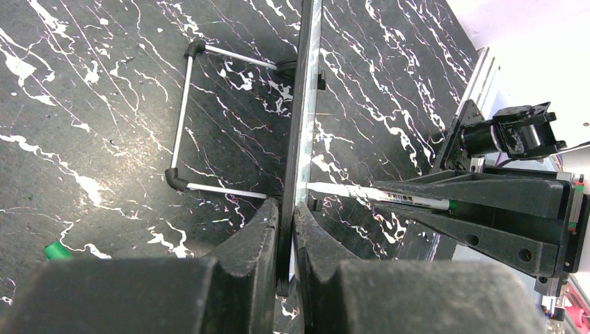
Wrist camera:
### Relative to the gripper, is the marker @ (396, 198) on the left?
No.

### Estimate the left/right move needed to align the gripper with the thin white shaft @ (209, 48). Give it in centimeters.
left: 8.5

### What's the horizontal offset of the small green cap @ (52, 248) from the tool tip in this view? Give it in centimeters.
left: 18.0

### Depth of the thin white shaft @ (209, 48) from the viewer? Give it in centimeters.
32.9

